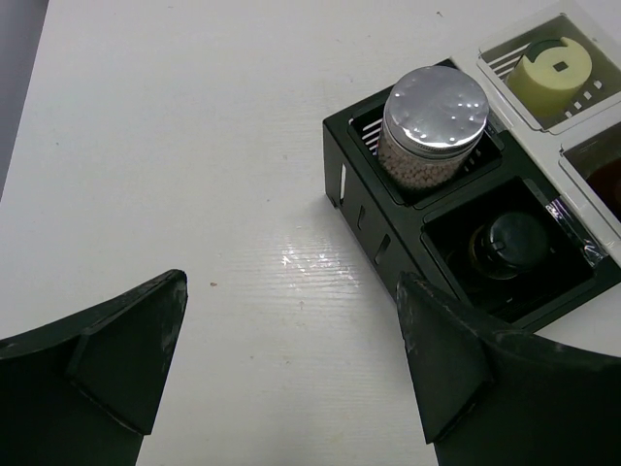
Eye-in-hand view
What gripper opening do I need for the silver-lidded jar at (437, 111)? -> 5.6 cm
If I'm looking through this camera, how far away is the silver-lidded jar at (437, 111)? -> 21.5 cm
